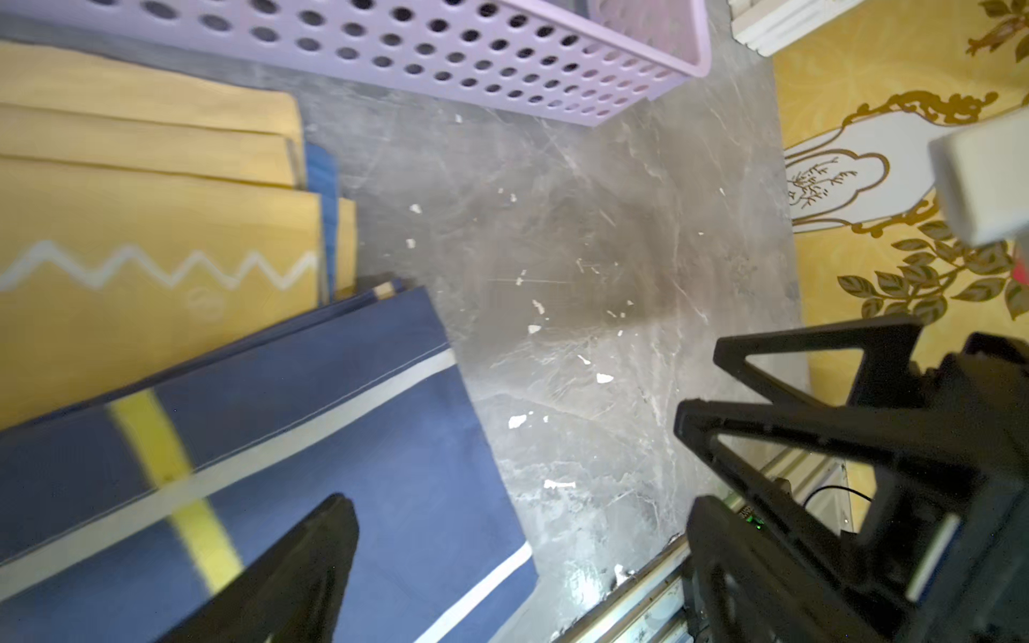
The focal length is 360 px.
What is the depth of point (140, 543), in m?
0.112
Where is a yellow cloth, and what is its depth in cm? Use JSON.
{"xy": [216, 150], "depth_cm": 13.7}
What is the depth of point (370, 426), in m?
0.159
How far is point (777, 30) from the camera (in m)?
0.419
